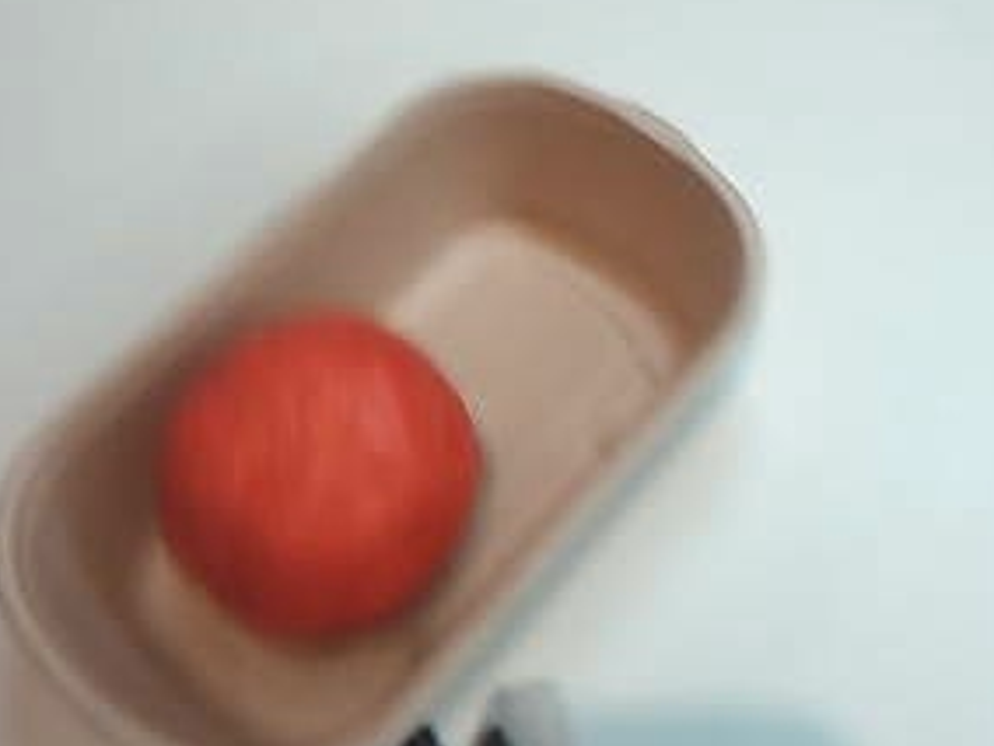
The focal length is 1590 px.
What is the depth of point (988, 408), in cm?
39.7
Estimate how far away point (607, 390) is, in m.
0.402
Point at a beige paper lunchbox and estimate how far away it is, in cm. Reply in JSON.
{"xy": [523, 229], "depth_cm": 40.4}
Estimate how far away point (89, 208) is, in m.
0.447
